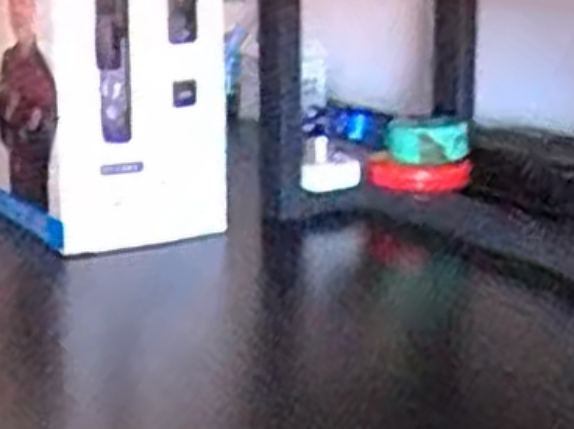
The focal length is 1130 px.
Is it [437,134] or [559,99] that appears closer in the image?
[437,134]

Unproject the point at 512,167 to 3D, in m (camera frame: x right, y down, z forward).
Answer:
(0.181, -0.038, 0.917)

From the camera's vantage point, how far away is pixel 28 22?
80.9 cm

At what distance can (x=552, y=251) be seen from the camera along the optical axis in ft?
2.722

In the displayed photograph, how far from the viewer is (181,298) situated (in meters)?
0.912

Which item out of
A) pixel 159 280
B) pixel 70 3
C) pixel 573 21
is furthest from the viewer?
pixel 573 21

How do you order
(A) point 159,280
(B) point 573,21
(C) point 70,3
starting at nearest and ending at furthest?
(C) point 70,3, (A) point 159,280, (B) point 573,21

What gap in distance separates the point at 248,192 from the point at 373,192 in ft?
0.364

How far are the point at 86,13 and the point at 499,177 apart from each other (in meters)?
0.357

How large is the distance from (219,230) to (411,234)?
0.499ft

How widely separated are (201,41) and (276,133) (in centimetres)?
14.5

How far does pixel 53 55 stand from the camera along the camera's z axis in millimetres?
795

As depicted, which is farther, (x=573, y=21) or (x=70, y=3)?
(x=573, y=21)

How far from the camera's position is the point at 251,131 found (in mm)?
956

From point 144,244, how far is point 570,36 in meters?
0.441

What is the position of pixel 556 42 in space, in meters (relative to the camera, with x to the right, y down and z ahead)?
(0.245, -0.156, 1.036)

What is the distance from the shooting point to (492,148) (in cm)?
95.7

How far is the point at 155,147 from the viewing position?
832 millimetres

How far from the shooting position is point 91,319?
889 millimetres

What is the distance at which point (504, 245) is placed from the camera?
0.854m

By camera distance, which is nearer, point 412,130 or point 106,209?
point 106,209

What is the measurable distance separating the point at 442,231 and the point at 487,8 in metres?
0.292

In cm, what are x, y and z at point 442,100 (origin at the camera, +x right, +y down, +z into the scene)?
(14.3, -10.5, 104.7)
